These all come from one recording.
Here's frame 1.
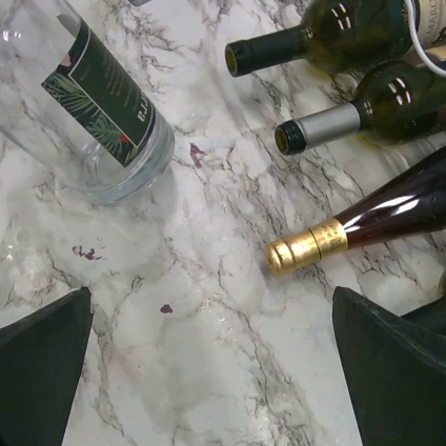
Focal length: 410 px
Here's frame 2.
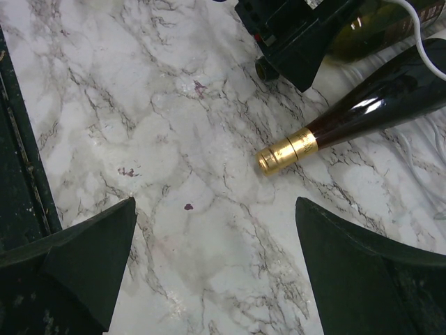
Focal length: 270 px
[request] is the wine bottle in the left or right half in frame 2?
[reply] right
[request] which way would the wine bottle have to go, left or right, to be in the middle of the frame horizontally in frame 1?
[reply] left
